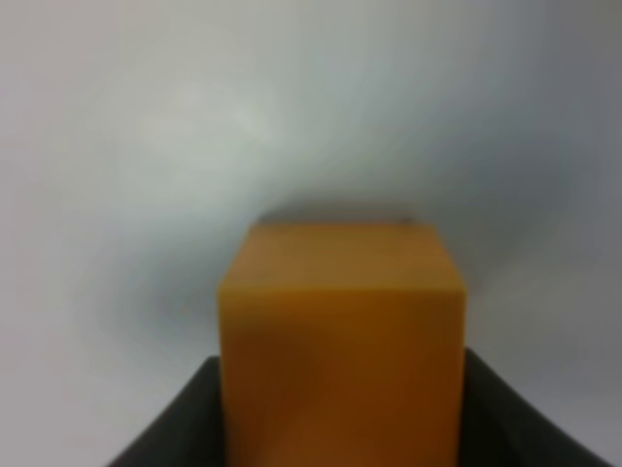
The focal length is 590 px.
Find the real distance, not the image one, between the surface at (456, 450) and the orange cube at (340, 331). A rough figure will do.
33mm
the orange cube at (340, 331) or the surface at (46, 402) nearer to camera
The orange cube at (340, 331)
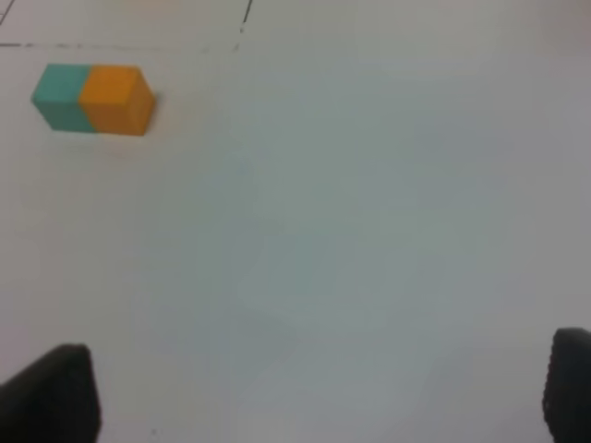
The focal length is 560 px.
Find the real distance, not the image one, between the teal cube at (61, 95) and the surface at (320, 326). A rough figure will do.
262mm
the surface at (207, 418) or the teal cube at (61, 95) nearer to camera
The surface at (207, 418)
